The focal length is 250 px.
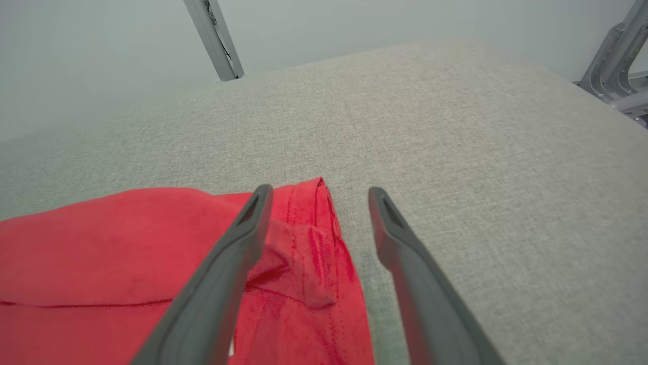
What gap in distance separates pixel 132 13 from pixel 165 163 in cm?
50.2

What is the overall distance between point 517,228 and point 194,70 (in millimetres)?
684

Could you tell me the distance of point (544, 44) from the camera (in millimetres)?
629

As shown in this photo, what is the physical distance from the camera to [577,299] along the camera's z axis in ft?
0.364

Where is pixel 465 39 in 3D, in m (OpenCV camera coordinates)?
(0.188, -0.184, 0.321)

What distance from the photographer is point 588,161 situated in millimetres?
163

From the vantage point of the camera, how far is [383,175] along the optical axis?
6.85 inches

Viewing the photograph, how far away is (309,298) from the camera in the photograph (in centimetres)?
11.3

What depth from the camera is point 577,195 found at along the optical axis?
5.77 inches

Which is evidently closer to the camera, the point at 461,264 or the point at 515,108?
the point at 461,264

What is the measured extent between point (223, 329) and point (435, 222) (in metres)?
0.126

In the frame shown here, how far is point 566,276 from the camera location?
119mm

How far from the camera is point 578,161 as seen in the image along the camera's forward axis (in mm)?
163

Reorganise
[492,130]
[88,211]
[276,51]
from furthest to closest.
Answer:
[276,51] > [492,130] > [88,211]

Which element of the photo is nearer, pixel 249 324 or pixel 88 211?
pixel 249 324

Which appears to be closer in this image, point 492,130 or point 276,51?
point 492,130

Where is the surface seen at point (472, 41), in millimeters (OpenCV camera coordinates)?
(195, -179, 316)

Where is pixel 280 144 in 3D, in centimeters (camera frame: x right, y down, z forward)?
(-3.6, -2.9, 20.9)

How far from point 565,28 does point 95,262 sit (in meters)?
0.990

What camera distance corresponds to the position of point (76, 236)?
14.3 cm

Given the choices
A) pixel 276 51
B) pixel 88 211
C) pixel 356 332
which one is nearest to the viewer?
pixel 356 332

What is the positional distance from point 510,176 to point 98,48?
77.7 centimetres

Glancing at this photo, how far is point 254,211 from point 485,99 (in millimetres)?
232
